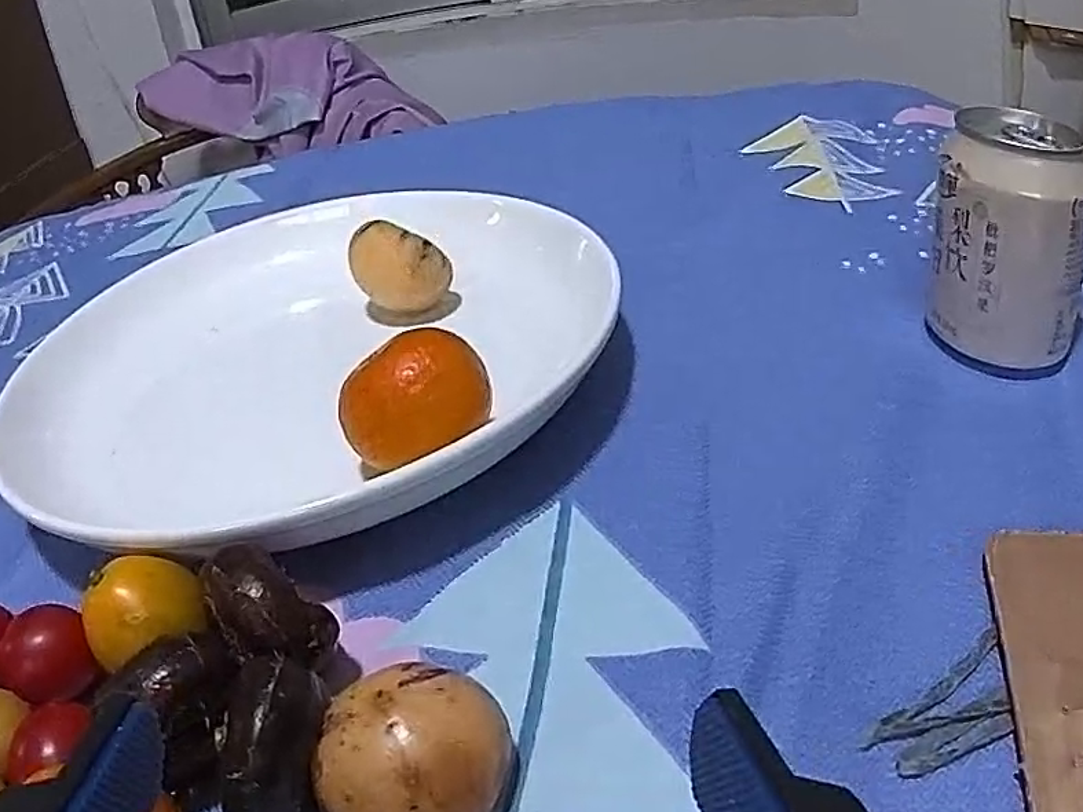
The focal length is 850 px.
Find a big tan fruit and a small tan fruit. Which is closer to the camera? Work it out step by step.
Big tan fruit: at (412, 752), depth: about 16.5 cm
Small tan fruit: at (401, 260), depth: about 34.1 cm
Depths: 16.5 < 34.1
Closer to the camera: big tan fruit
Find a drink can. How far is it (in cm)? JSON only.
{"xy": [1006, 237], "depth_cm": 23.4}
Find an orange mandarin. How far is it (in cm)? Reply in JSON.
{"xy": [412, 398], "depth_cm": 24.3}
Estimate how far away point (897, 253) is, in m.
0.34
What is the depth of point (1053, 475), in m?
0.22
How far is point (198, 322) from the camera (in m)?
0.40
